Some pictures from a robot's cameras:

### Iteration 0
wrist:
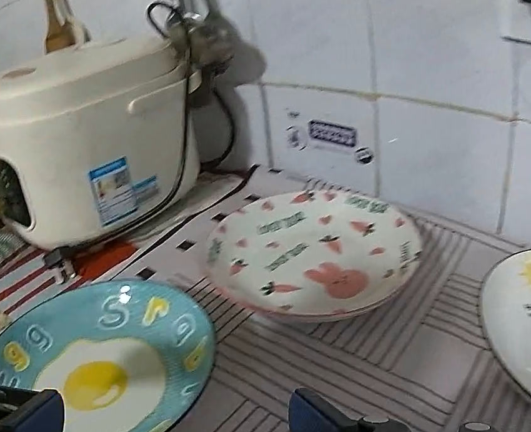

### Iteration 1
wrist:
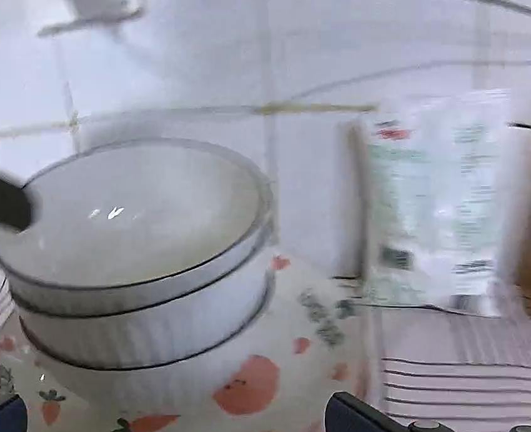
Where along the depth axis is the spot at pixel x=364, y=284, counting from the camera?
36 cm

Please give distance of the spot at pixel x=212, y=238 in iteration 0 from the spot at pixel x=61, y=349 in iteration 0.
17 cm

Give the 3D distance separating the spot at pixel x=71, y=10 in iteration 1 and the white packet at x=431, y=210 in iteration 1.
30 cm

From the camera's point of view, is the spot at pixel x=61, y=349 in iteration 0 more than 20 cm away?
yes

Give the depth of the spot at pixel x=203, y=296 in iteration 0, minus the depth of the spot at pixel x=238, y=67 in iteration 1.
8 cm

